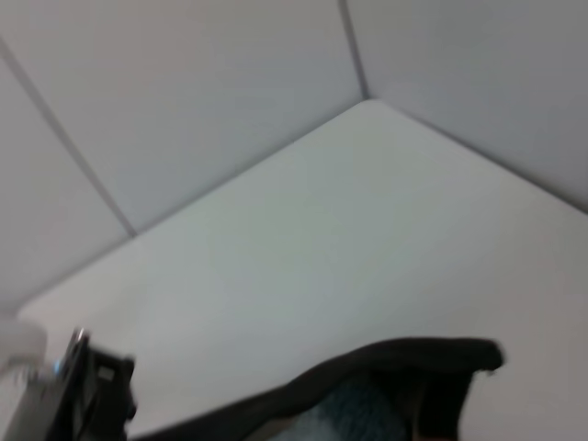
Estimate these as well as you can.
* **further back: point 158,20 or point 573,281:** point 158,20
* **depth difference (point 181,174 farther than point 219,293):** 131mm
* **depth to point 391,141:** 734mm
